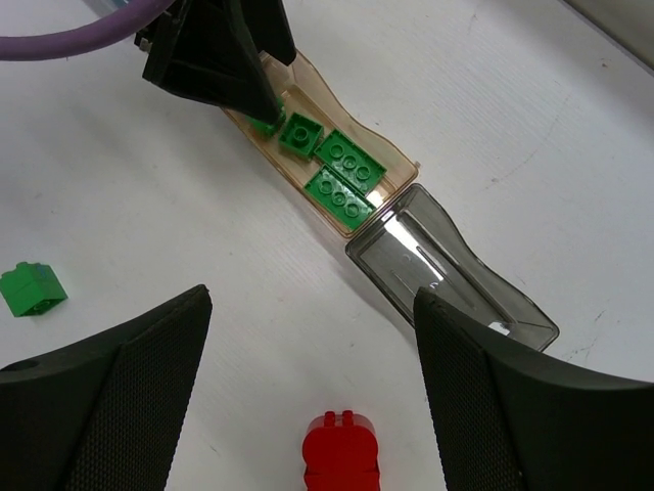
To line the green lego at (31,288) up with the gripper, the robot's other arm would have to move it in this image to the right.
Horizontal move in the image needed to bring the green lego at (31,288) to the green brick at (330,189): right.
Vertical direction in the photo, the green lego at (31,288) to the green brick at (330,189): up.
